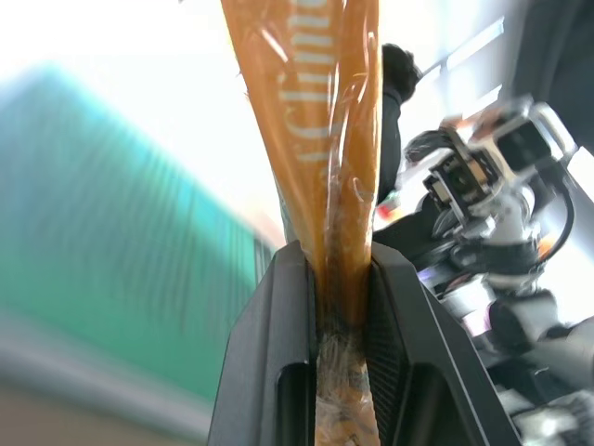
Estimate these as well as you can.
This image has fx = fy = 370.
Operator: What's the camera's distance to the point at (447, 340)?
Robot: About 0.063 metres
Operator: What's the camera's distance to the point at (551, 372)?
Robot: About 0.327 metres
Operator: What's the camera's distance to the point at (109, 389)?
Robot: About 0.156 metres
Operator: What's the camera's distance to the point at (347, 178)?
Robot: About 0.068 metres
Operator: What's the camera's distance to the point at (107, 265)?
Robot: About 0.170 metres
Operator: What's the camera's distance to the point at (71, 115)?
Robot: About 0.221 metres
